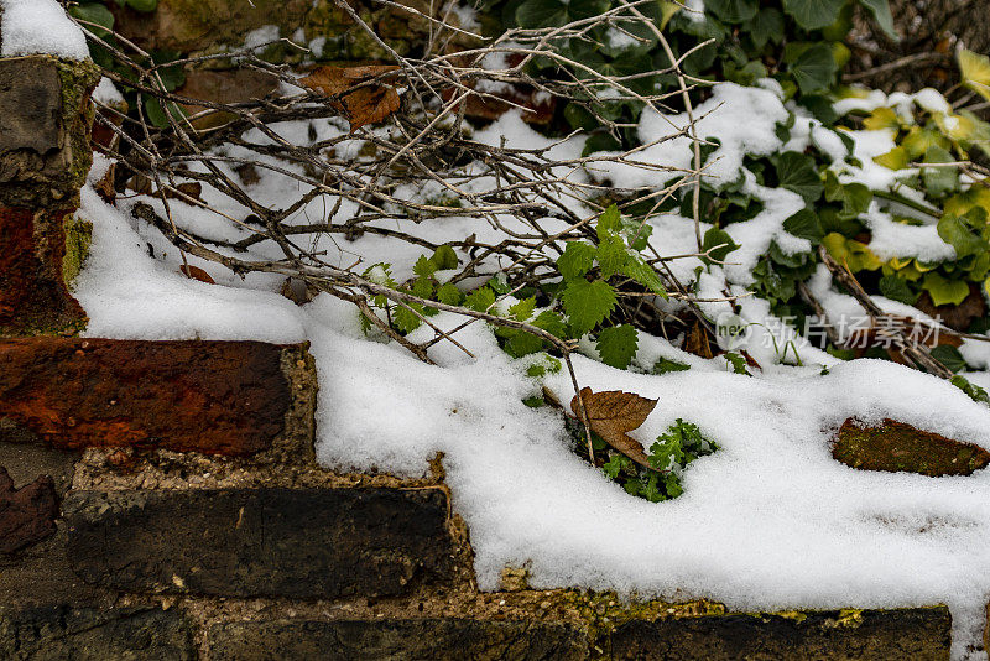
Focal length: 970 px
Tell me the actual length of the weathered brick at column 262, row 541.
22.3 centimeters.

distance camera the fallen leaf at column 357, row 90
65.5 centimeters.

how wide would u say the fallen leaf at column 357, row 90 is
4.4 centimeters.

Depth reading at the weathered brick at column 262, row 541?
56.5 centimeters.

